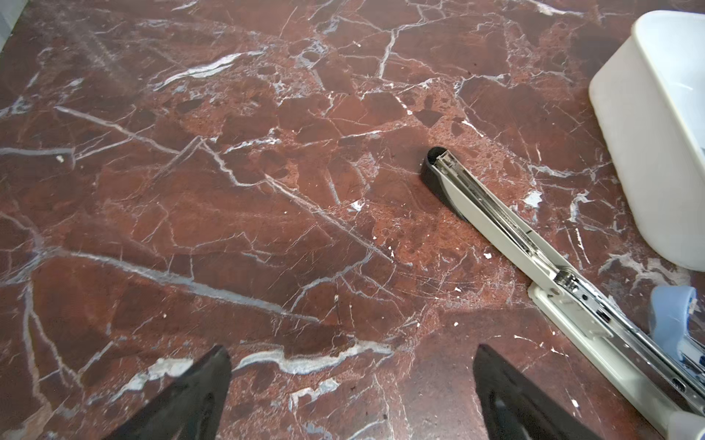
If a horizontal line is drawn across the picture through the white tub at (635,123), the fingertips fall below it.
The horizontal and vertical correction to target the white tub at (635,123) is 10.7 in to the right and 2.3 in up.
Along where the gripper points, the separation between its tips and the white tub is 7.2 in.
